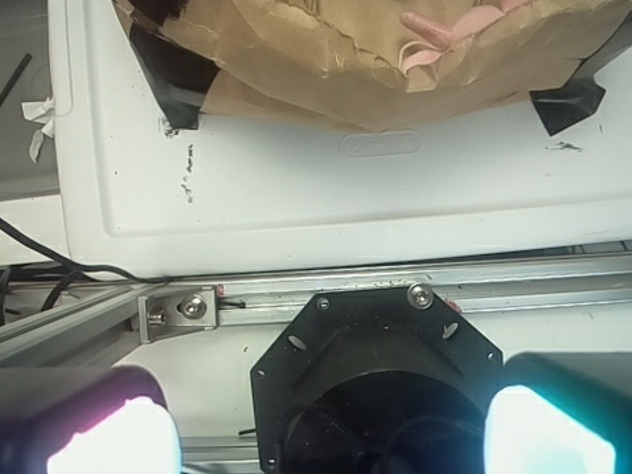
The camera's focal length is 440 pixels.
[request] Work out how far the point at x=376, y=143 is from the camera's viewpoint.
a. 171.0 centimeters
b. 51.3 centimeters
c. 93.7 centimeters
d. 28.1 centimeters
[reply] d. 28.1 centimeters
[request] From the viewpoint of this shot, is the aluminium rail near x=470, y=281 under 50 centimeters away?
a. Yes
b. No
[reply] a. Yes
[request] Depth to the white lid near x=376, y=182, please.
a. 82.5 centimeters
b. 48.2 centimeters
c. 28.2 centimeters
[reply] c. 28.2 centimeters
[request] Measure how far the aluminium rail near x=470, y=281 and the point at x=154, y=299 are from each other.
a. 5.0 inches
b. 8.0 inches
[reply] b. 8.0 inches
